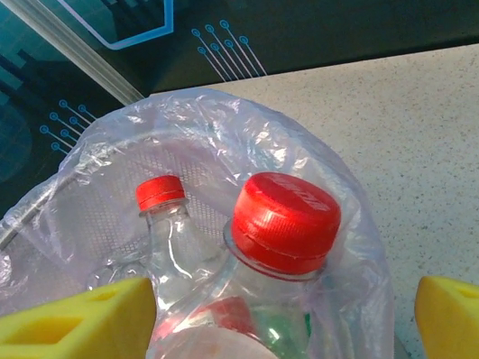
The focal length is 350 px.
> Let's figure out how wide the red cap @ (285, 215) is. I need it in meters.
Approx. 0.029 m
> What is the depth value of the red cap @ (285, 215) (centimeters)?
Approx. 9.3 cm
